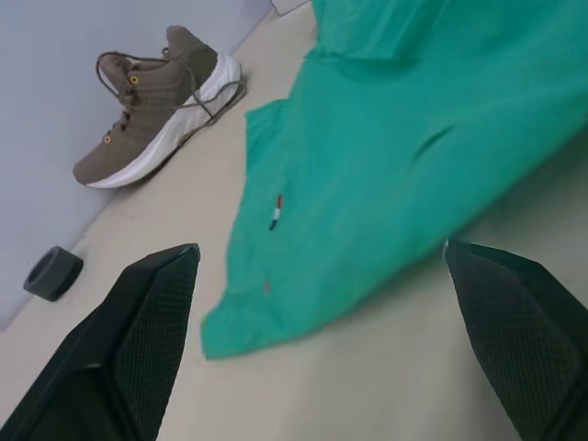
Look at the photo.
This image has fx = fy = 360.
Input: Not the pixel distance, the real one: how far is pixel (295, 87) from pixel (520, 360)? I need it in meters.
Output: 0.297
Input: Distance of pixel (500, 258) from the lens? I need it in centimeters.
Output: 8.1
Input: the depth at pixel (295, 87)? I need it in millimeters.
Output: 324
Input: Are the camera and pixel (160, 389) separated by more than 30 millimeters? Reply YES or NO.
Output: YES
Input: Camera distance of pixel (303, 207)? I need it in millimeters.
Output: 237
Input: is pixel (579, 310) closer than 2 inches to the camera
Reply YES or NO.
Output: NO
